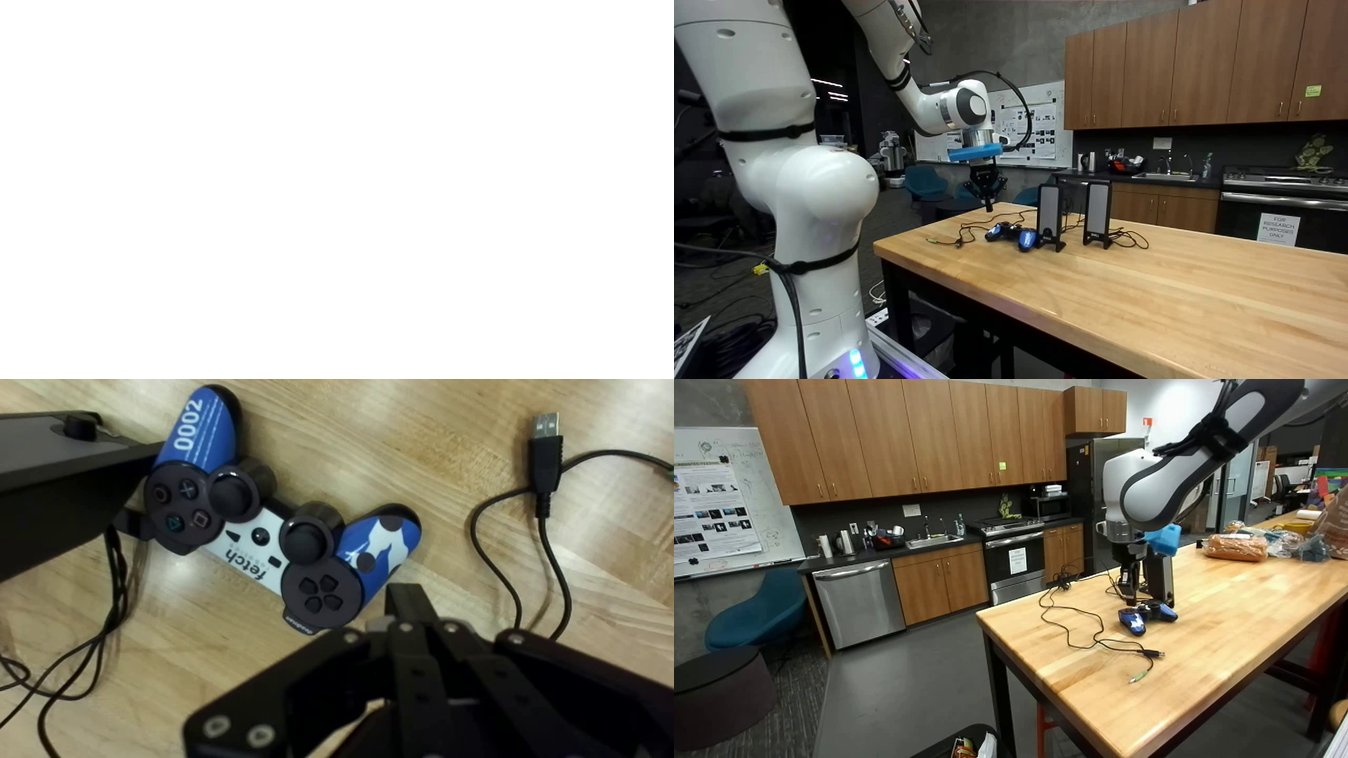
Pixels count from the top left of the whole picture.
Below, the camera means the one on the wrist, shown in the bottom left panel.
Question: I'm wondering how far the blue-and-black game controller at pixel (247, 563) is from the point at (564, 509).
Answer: 18.8 cm

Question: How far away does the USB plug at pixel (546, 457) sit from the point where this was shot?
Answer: 20.8 cm

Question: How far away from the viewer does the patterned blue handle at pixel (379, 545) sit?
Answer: 21.2 cm

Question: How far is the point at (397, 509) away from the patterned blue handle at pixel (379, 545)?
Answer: 2.6 cm

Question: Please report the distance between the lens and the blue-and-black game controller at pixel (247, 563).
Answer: 22.0 cm

